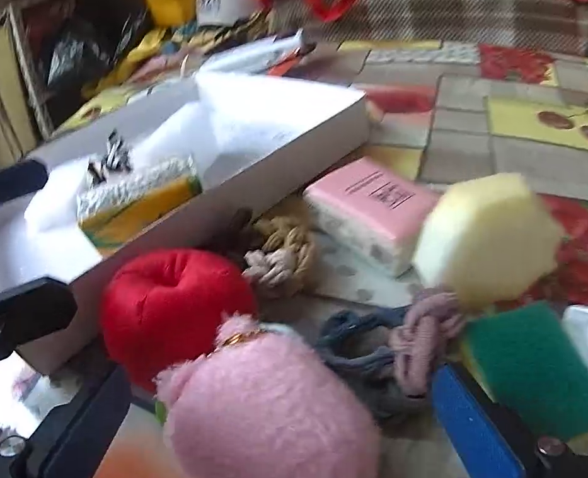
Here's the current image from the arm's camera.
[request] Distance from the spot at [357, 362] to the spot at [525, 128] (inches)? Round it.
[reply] 11 in
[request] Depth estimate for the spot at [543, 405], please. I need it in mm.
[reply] 100 mm
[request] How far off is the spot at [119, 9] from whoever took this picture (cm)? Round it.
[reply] 103 cm
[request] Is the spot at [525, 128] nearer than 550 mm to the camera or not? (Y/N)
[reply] Y
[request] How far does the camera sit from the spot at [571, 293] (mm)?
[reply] 161 mm
